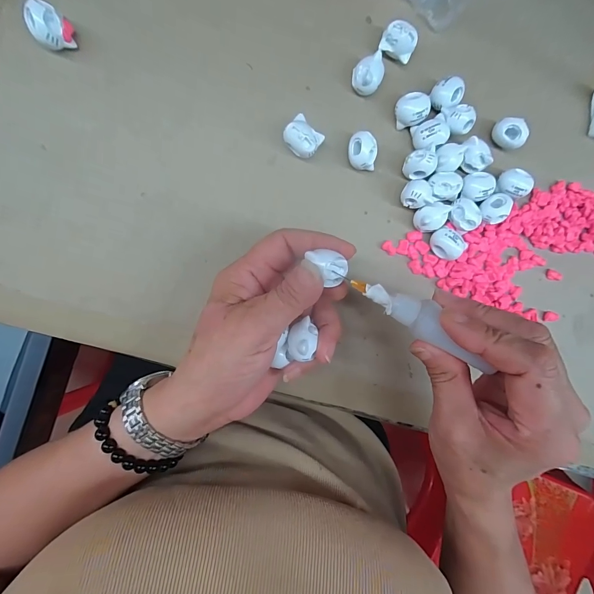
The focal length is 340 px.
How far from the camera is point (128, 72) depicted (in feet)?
0.777

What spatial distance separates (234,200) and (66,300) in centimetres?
13.5

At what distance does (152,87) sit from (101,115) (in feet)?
0.130

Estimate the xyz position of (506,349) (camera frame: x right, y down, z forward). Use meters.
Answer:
(0.098, 0.025, 0.154)

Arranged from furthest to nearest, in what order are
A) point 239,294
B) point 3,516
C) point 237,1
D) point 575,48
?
1. point 575,48
2. point 237,1
3. point 3,516
4. point 239,294

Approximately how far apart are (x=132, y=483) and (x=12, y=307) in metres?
0.147

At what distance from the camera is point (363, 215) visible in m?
0.262

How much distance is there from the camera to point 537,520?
57.1cm

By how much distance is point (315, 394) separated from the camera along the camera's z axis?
270 millimetres

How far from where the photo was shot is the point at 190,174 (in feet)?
0.798

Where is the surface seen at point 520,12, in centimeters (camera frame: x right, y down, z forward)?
(18.7, -23.8, 27.7)

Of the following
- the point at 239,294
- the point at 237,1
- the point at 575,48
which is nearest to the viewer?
the point at 239,294

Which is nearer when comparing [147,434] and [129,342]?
[147,434]

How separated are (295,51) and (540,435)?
28.8cm

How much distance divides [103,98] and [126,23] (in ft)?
0.180

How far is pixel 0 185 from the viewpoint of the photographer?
0.227 metres

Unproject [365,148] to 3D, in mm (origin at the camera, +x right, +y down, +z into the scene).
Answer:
(50, -106, 239)

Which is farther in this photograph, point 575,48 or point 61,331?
point 575,48

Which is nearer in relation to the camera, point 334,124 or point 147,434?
point 147,434

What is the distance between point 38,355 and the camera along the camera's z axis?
357mm

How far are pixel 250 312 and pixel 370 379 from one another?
0.135 metres

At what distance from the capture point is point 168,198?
0.243 m

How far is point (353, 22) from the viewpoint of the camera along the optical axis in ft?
0.842
